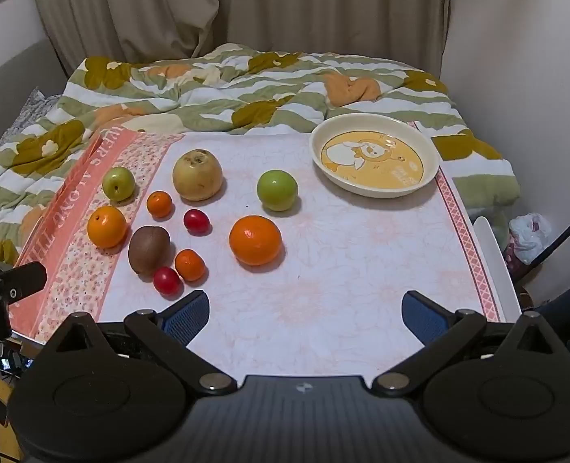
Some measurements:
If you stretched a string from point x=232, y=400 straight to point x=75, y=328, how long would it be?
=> Approx. 59 mm.
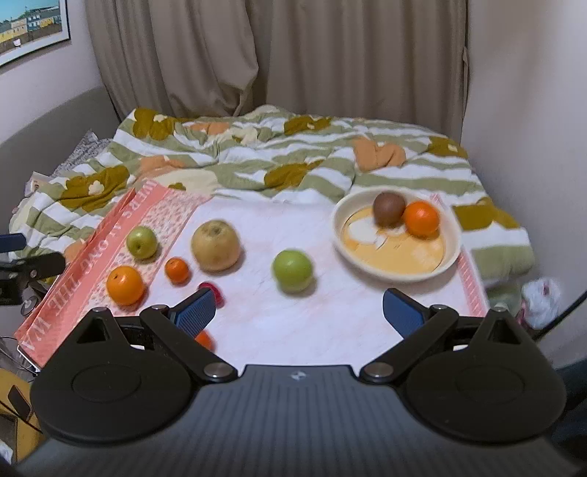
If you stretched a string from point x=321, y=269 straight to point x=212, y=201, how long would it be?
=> Approx. 278 mm.
